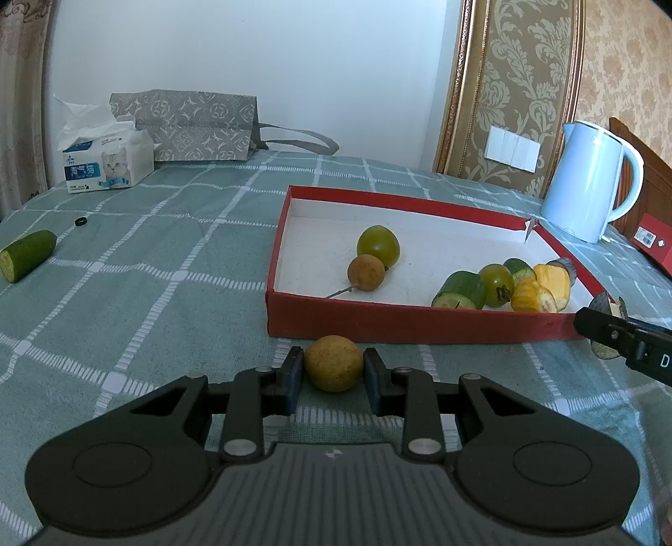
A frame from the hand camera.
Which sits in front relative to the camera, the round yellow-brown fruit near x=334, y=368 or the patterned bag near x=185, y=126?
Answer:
round yellow-brown fruit
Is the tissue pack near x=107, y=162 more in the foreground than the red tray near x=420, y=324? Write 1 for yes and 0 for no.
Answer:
0
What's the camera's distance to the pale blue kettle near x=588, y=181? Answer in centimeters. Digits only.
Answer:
43
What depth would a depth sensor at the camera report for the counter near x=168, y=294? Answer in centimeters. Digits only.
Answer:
20
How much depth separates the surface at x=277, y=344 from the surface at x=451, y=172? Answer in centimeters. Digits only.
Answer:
53
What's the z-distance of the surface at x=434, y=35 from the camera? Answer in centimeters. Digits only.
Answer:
60
